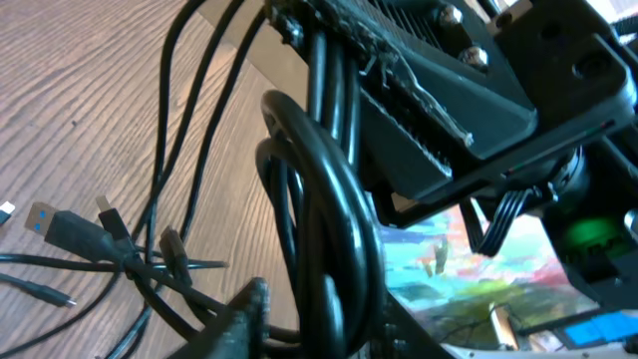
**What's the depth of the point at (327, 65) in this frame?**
0.08 m

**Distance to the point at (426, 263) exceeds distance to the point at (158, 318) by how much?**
0.92 m

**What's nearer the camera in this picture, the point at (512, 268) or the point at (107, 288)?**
The point at (107, 288)

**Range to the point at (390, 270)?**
1.31 m

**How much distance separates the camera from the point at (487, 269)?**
1.25 m

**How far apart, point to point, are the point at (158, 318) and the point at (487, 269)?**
1.24 m

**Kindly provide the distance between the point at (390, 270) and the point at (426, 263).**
0.15 m

